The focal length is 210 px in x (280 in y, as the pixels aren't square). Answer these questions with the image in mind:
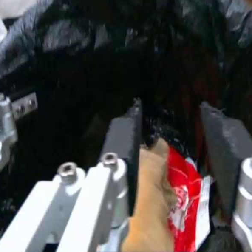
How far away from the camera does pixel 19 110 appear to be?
0.175 meters

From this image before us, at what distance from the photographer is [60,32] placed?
192 millimetres

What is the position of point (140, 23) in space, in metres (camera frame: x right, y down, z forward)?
(0.016, -0.082, 0.217)

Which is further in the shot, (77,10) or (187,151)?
(187,151)

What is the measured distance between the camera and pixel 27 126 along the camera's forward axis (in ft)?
0.664

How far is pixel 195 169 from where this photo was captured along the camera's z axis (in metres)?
0.306

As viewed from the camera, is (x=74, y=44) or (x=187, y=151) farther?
(x=187, y=151)

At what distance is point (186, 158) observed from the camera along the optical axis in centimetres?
31.5

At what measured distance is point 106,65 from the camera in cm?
23.4

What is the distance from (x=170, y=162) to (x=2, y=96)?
225 mm

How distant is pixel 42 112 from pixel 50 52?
4.6 centimetres

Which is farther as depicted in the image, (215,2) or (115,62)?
(115,62)

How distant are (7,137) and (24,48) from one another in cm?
5.7

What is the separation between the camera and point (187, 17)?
0.644ft

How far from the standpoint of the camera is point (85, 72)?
0.226m

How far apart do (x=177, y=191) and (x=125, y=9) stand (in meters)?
0.198

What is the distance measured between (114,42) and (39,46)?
2.86 inches

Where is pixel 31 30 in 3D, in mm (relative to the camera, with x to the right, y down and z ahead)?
(-76, -59, 178)

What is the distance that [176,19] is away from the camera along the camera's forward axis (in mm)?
203

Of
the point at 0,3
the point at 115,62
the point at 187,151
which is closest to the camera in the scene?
the point at 115,62

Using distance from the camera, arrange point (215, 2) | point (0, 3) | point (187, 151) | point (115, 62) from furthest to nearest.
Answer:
point (0, 3) > point (187, 151) > point (115, 62) > point (215, 2)

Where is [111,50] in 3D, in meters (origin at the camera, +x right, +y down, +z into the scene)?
(-0.015, -0.061, 0.224)

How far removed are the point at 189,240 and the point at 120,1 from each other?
22.5cm
